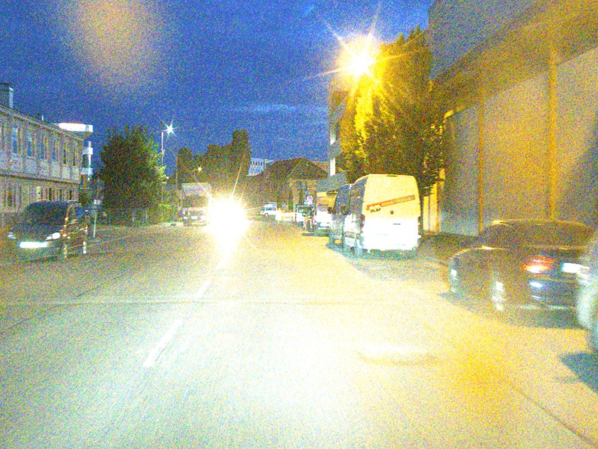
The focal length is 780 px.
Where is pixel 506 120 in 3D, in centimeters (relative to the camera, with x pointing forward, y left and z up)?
(3097, -818, 392)

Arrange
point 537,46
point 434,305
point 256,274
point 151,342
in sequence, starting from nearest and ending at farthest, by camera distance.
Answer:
point 151,342 < point 434,305 < point 256,274 < point 537,46

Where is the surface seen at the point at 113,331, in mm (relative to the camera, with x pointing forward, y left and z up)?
(9635, 2297, -1256)

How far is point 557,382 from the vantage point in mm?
7004

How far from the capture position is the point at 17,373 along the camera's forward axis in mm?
7156

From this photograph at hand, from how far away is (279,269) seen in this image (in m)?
19.7

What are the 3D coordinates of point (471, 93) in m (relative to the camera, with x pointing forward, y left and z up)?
(36.61, -8.06, 5.85)

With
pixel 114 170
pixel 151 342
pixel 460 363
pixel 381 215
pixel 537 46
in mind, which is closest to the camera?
pixel 460 363

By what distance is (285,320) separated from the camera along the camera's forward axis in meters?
10.6

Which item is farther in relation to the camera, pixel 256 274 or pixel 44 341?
pixel 256 274

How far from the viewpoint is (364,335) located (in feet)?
30.8

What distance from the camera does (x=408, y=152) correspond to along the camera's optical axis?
38.7 meters

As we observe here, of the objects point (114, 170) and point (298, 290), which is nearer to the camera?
point (298, 290)

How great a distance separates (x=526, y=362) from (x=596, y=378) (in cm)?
77

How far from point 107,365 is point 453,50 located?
54.9 m

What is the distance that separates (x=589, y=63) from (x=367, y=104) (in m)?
24.6

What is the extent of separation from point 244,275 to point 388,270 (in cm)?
402

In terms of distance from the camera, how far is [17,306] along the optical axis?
1232cm

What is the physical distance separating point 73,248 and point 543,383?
67.4 ft

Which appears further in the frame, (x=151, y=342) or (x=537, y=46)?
(x=537, y=46)

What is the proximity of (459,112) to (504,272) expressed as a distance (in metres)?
27.9

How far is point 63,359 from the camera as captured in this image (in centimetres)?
784

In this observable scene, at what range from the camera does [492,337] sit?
940 cm
